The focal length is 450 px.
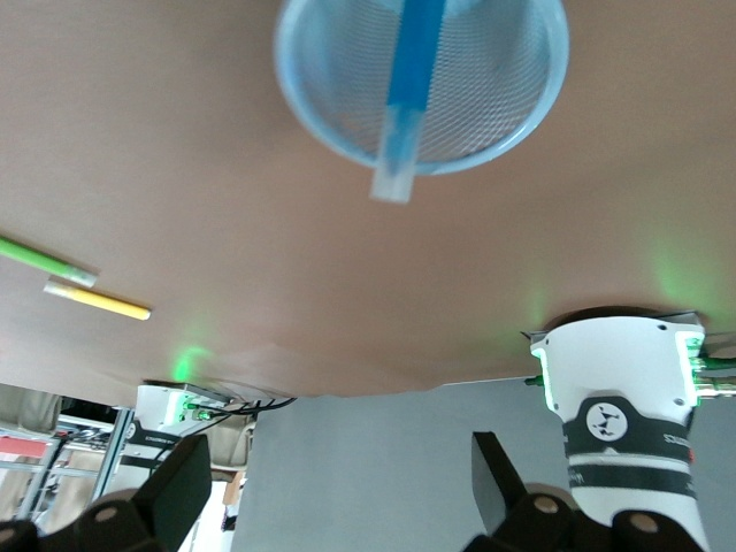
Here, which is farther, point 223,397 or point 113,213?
point 223,397

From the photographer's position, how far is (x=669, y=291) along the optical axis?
440 mm

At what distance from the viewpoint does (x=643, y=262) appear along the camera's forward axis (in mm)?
398

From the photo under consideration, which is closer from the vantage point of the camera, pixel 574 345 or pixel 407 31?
pixel 407 31

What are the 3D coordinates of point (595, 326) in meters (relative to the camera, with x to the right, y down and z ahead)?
(0.246, 0.053, 0.485)

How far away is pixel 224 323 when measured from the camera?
0.67m

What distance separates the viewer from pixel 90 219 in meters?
0.43

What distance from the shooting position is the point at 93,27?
0.800 ft

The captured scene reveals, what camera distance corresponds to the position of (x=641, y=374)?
1.493 feet

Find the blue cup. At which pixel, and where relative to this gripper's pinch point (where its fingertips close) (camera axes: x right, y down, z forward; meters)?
(505, 109), offset (0.061, -0.122, 0.001)

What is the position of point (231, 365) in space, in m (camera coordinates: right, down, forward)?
(-0.278, 0.174, 0.888)

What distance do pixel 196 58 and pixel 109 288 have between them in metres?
0.43

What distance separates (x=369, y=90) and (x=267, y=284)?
0.37 metres

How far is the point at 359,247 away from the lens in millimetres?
427

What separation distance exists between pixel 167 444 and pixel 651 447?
1.04 meters

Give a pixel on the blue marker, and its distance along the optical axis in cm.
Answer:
[408,97], 16.5 cm

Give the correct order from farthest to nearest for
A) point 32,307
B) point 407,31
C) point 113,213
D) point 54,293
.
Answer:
point 32,307 > point 54,293 > point 113,213 > point 407,31

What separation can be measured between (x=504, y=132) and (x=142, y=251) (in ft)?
1.42

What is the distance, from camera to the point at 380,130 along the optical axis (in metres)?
0.18
